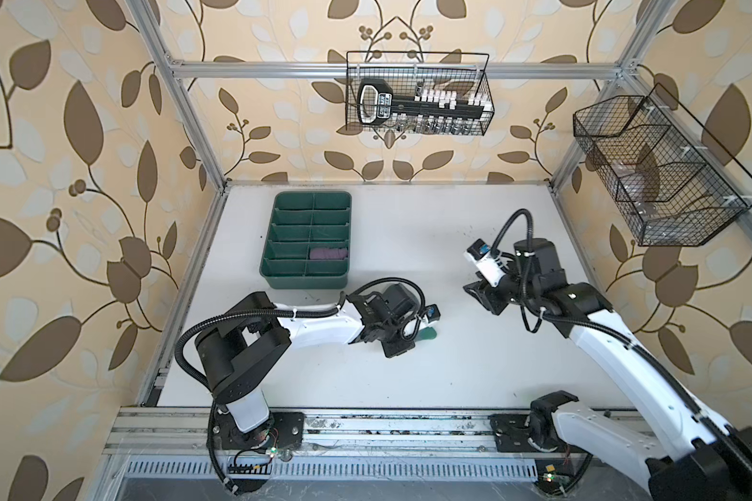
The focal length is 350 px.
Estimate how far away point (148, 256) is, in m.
0.89
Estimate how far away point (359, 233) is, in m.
1.13
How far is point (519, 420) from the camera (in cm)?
76.0
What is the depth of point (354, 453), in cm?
72.9
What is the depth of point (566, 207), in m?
1.22
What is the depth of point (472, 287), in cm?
72.1
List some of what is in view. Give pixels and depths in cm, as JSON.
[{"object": "green divided tray", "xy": [307, 247], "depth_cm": 98.2}, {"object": "purple sock", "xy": [318, 253], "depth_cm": 98.2}, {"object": "side wire basket", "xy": [671, 184], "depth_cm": 74.7}, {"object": "aluminium front rail", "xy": [134, 431], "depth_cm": 76.6}]
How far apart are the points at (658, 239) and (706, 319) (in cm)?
21.7
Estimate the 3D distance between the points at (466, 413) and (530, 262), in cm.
39.6
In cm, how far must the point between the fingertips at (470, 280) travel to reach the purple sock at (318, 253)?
41.5
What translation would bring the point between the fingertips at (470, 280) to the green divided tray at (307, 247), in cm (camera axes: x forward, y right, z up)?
18.1, -40.2, 6.1
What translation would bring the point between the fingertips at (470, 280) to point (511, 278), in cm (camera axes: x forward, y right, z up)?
-12.0, 4.3, 2.5
